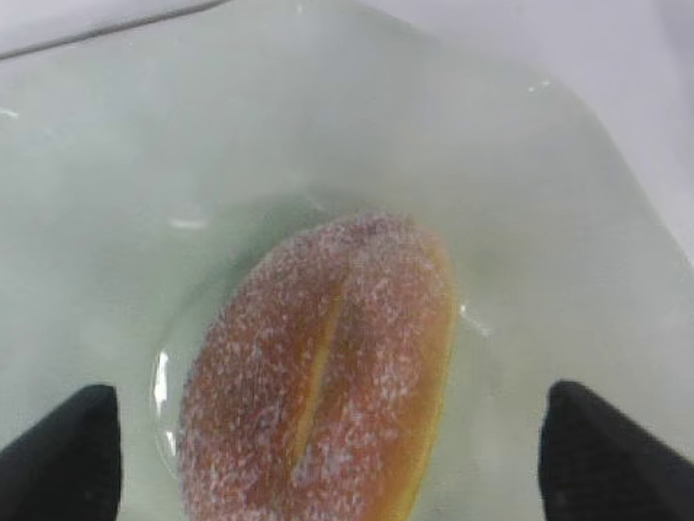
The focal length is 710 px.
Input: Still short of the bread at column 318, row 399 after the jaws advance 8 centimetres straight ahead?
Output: no
